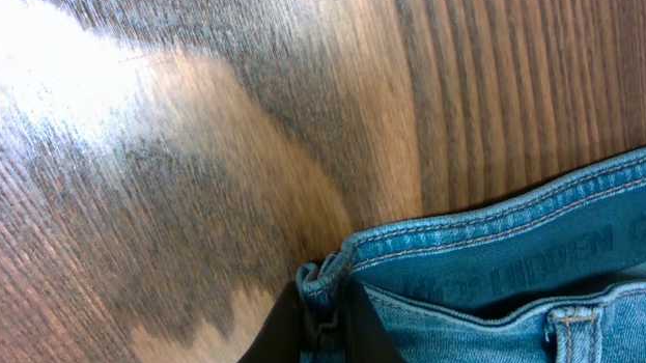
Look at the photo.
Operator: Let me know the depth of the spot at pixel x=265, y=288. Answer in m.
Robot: 0.100
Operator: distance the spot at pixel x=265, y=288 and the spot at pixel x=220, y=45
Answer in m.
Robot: 0.068
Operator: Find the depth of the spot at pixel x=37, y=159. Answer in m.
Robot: 0.083
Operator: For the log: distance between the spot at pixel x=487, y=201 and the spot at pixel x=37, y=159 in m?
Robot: 0.122
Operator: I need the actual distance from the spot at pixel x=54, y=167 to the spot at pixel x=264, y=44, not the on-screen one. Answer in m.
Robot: 0.061
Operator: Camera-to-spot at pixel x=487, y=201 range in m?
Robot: 0.100
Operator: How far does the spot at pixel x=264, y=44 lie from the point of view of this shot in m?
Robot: 0.082
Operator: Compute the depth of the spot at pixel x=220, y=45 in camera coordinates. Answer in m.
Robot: 0.081
